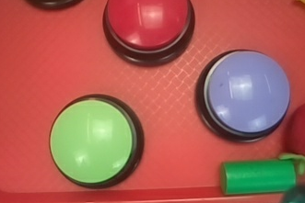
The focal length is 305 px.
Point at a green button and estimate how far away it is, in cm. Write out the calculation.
Position in the image: (92, 141)
Opposite edges: (57, 117), (125, 165)
Apparent span = √((125 − 57)² + (165 − 117)²) = 83 px
True span ≈ 7.9 cm
Distance from the camera = focal length × true span ÷ apparent span = 305 × 7.9 ÷ 83 = 29.0 cm
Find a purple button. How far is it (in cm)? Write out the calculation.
Position in the image: (248, 93)
Opposite edges: (247, 51), (247, 139)
Apparent span = 139 − 51 = 88 px
True span ≈ 9.1 cm
Distance from the camera = focal length × true span ÷ apparent span = 305 × 9.1 ÷ 88 = 31.5 cm
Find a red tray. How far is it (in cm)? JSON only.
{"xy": [0, 166], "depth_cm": 33.0}
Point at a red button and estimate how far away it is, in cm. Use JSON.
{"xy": [149, 12], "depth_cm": 30.5}
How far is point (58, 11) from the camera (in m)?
0.34
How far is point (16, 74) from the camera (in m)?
0.34
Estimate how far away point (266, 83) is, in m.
0.30
